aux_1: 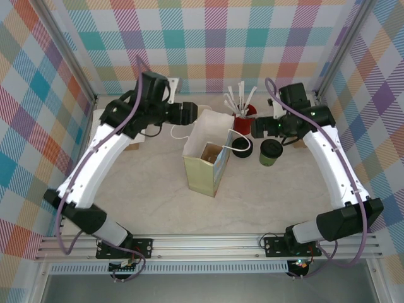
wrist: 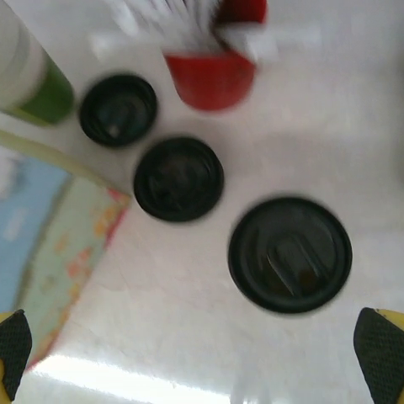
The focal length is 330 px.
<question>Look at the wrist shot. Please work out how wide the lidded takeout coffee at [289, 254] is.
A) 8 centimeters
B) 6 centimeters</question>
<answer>A</answer>
